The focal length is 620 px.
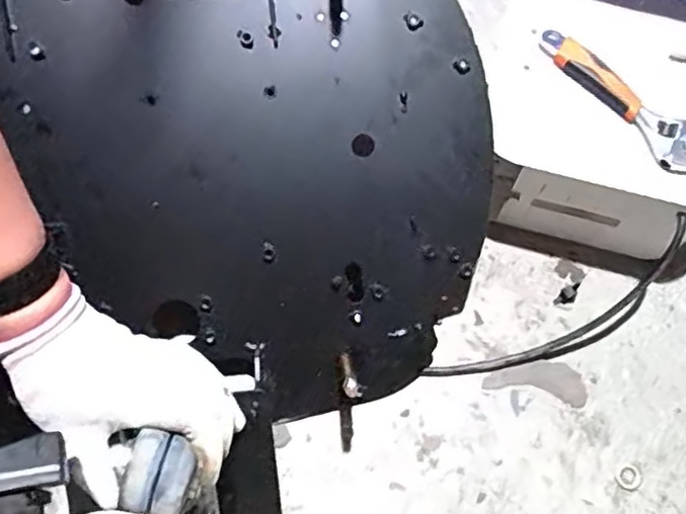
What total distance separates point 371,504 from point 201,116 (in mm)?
362

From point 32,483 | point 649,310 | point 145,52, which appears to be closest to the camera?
point 32,483

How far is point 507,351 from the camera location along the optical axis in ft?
1.927

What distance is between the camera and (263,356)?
55.2 cm

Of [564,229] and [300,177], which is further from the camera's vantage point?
[564,229]

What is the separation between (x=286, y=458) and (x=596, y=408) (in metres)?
0.291

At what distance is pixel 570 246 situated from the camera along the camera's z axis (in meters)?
0.637

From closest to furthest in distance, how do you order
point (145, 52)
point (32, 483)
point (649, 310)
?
point (32, 483) < point (145, 52) < point (649, 310)

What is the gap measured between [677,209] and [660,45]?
0.185 meters

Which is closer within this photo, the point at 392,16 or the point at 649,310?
the point at 392,16

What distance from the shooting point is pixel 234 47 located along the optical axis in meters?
0.532

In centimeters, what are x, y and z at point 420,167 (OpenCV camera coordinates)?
(6.8, -7.9, 55.2)

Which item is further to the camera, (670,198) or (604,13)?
(604,13)

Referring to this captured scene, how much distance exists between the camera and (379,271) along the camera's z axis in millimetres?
554

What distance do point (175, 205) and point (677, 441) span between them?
50.0 cm

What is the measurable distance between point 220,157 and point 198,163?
0.77 inches

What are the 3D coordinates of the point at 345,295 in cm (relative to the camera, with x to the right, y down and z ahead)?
(0.2, 3.5, 55.5)

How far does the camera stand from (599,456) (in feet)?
1.810

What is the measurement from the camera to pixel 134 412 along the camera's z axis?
40.2 cm

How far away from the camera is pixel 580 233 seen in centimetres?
62.2

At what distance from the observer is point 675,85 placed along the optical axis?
0.617 metres

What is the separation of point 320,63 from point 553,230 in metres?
0.286

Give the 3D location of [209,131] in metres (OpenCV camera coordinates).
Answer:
(-0.113, -0.106, 0.537)
